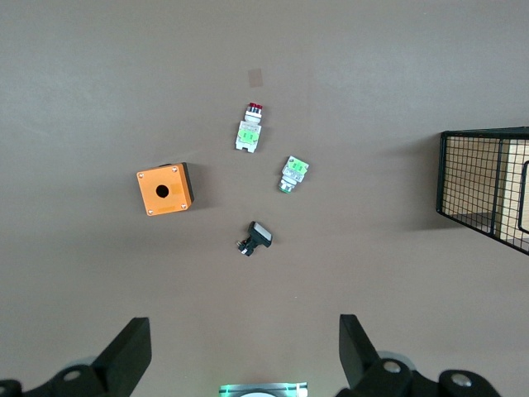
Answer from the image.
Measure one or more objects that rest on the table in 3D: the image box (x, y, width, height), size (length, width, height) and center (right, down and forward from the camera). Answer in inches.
black plastic connector: [237, 221, 36, 35], [2.5, 2.0, 1.3], [-0.8, 3.1, 24.0] in

